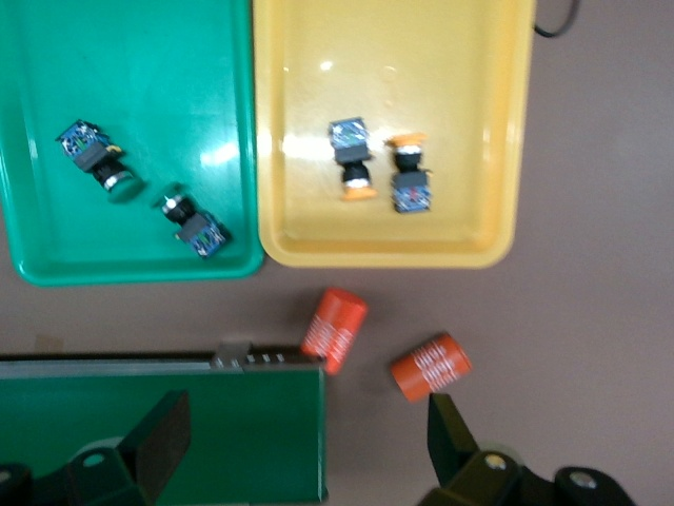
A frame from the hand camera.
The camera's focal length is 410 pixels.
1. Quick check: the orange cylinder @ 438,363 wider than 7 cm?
no
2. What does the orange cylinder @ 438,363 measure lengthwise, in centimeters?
7.9 cm
